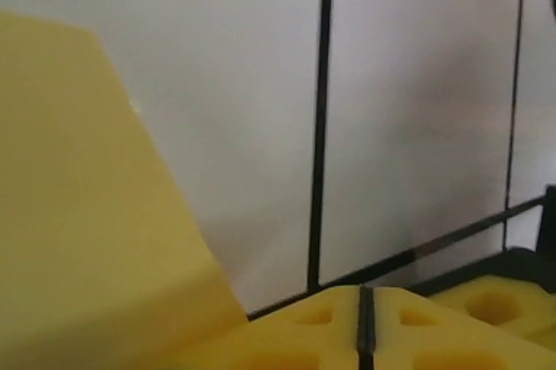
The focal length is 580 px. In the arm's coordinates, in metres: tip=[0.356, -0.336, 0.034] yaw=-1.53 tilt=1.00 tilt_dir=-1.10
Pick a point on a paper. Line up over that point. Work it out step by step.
Paper: at (13, 234)
Going straight down, the gripper lands at: (262, 279)
Gap right in the picture ≈ -0.046 m
Gap up in the picture ≈ 0.023 m
Picture right, in the arm's axes = (cos(yaw), sin(yaw)) = (cos(-1.53), sin(-1.53)) = (0.041, -0.999)
Picture up, in the arm's axes = (-sin(yaw), cos(yaw)) = (0.999, 0.041)
Move = gap right * picture right + gap up * picture up = -0.046 * (0.041, -0.999) + 0.023 * (0.999, 0.041) = (0.021, 0.047) m
New position = tip + move = (0.356, -0.336) + (0.021, 0.047) = (0.377, -0.289) m
Length of the move = sqrt(0.021^2 + 0.047^2) = 0.051 m
Lined up before the move (within 0.02 m)? 0.051 >= 0.02, so no
